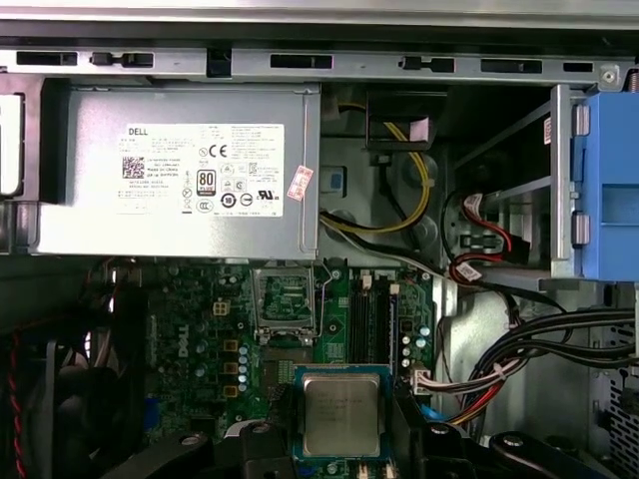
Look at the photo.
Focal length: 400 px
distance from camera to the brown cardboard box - can't see any brown cardboard box
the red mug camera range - red mug not visible
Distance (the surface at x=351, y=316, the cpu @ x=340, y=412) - 6.5 inches
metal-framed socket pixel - x=288, y=299
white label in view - yes
